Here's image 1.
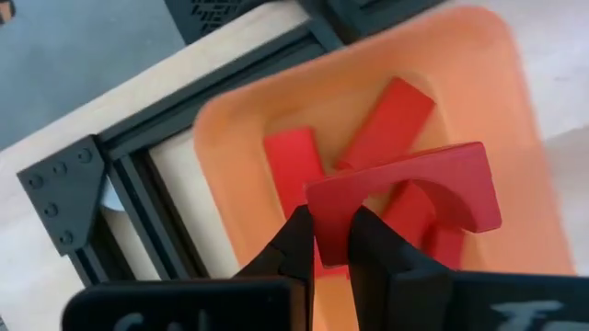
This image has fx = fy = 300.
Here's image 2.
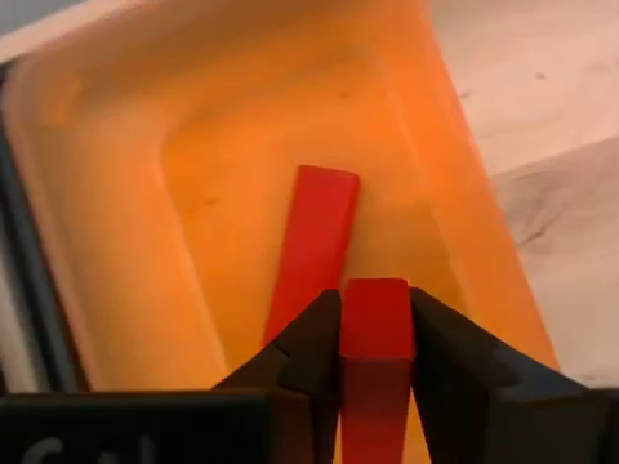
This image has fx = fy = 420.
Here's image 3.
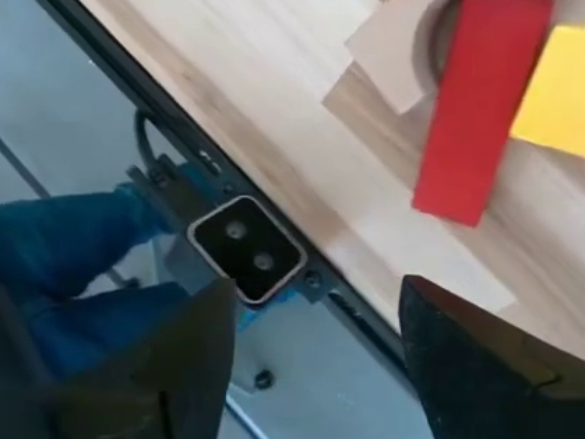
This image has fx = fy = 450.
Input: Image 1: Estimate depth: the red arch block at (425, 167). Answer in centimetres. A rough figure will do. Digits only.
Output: 10
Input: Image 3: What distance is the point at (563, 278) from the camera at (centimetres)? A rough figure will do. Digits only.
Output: 17
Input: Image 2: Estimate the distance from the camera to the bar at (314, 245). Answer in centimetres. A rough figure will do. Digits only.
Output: 17
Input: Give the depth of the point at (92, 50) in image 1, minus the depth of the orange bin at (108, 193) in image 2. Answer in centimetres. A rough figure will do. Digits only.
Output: 78
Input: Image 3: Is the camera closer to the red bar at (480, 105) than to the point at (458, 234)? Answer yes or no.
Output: yes
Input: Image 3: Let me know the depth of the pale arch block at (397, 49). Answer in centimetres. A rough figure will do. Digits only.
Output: 14
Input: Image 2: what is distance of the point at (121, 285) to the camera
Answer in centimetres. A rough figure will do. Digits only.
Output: 19
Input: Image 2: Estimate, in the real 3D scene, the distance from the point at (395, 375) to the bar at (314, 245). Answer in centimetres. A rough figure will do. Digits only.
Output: 9
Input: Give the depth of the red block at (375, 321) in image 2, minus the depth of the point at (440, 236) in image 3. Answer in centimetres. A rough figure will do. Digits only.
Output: -10
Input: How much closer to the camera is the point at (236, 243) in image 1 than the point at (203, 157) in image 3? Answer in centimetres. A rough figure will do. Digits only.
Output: 4
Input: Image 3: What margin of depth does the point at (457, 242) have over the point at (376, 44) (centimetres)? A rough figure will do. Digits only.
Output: 4
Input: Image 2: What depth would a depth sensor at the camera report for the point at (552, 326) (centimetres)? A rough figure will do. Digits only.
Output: 16
